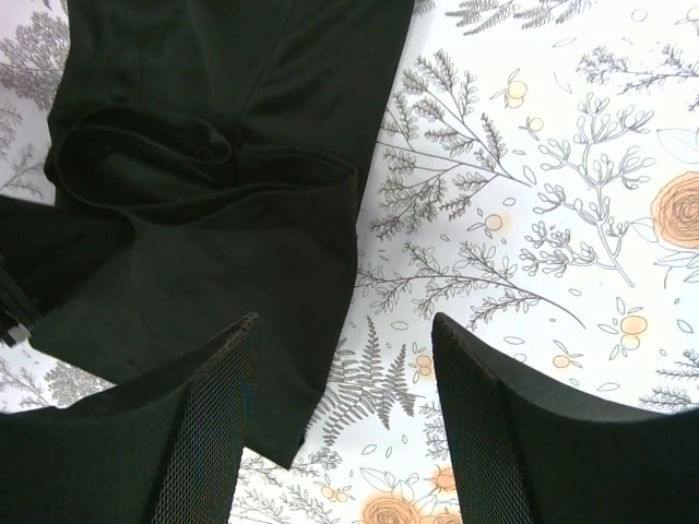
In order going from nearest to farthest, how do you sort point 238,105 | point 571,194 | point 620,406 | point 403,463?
point 620,406
point 571,194
point 238,105
point 403,463

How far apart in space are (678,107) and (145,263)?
1.031ft

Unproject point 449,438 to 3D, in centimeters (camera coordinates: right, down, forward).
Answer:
(2.9, 5.0, 12.5)

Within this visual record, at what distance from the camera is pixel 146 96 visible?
0.26 meters

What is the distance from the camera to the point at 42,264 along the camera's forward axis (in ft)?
0.77

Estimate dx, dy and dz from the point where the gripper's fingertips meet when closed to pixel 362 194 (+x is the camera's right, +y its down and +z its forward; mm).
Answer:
(8, -61, 100)

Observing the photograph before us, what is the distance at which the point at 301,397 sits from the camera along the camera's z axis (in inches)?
11.29

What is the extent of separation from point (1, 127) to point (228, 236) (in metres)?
0.19

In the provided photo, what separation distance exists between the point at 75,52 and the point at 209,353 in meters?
0.26

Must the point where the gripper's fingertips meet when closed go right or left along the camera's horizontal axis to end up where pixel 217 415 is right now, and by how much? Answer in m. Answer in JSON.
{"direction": "left", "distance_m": 0.030}

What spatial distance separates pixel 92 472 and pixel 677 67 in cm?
26.8

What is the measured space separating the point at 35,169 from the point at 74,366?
150 mm

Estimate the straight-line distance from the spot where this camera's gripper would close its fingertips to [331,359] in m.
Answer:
0.14

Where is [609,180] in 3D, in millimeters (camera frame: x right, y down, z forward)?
(134, -44, 219)

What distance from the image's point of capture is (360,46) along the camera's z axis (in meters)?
0.23

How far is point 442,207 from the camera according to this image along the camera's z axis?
24.1 centimetres

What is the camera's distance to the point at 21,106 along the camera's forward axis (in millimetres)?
292

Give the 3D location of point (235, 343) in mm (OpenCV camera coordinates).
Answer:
(-31, 21, 116)

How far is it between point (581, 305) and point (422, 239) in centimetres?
9.5

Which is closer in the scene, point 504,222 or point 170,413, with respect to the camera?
point 170,413

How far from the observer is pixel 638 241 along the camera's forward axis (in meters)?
0.22

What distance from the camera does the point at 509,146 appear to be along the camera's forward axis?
22.6cm

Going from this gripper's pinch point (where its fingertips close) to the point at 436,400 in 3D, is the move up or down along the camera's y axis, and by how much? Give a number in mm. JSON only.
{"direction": "down", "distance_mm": 64}

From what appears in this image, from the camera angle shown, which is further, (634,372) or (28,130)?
(28,130)

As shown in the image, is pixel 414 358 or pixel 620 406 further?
pixel 414 358

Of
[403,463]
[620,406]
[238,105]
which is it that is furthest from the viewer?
[403,463]

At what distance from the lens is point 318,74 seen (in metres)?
0.24
